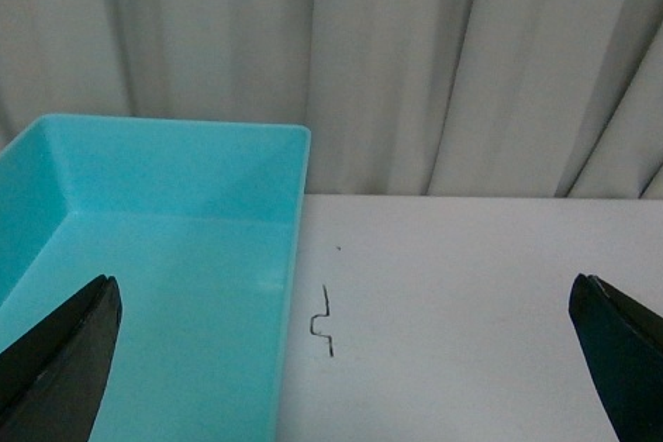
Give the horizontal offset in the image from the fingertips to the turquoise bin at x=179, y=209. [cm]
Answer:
Left: 10.9 centimeters
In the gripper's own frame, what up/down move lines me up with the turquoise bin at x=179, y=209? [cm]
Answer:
Down: 23.3 centimeters
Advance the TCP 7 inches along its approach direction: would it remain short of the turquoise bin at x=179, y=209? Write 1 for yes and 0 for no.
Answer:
1
